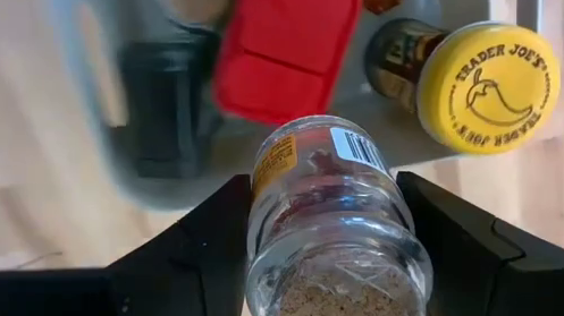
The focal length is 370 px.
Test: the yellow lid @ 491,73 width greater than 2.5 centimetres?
Yes
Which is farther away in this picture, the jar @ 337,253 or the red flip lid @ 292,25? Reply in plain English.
Between the jar @ 337,253 and the red flip lid @ 292,25, the more distant from the lens is the red flip lid.
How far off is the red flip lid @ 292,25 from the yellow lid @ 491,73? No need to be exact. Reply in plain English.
The distance from the yellow lid @ 491,73 to the red flip lid @ 292,25 is 8 centimetres.
